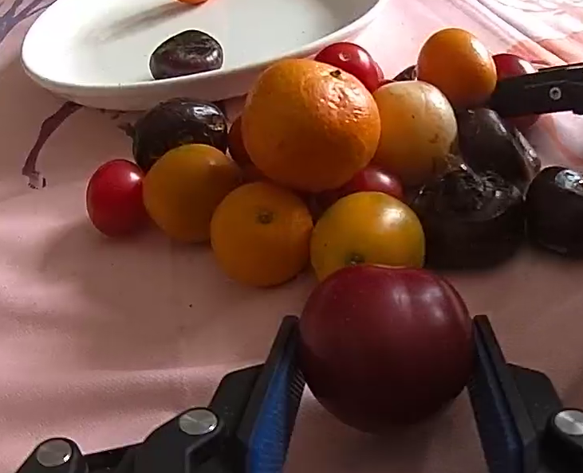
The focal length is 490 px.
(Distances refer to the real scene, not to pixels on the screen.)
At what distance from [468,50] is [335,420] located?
160 millimetres

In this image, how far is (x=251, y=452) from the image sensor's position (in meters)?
0.076

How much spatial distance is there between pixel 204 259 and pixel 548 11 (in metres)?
0.332

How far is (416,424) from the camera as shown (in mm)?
101

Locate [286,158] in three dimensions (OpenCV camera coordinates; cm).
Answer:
(-0.2, -2.3, 14.8)

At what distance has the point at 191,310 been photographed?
0.559 feet

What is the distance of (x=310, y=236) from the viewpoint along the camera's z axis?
0.159m

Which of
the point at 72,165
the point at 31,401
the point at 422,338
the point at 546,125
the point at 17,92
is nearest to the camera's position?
the point at 422,338

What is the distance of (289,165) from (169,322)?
2.74 inches

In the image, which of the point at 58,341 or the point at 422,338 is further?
the point at 58,341

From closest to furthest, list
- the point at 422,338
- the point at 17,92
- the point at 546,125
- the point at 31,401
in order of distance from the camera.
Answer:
the point at 422,338
the point at 31,401
the point at 546,125
the point at 17,92

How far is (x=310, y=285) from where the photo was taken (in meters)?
0.168

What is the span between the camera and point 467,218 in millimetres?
156

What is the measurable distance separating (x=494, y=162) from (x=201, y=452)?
154mm

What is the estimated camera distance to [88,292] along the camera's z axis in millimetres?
181

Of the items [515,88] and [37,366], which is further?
[515,88]

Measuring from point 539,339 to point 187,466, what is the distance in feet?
0.365

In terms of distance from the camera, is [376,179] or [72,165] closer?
[376,179]

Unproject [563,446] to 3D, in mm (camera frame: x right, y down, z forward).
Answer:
(43, 35, 66)

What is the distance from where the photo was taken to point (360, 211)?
148 mm

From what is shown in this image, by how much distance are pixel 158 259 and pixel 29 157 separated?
130mm

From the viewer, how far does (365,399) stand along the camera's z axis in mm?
97

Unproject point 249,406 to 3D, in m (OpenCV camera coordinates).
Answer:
(-0.009, 0.031, 0.087)
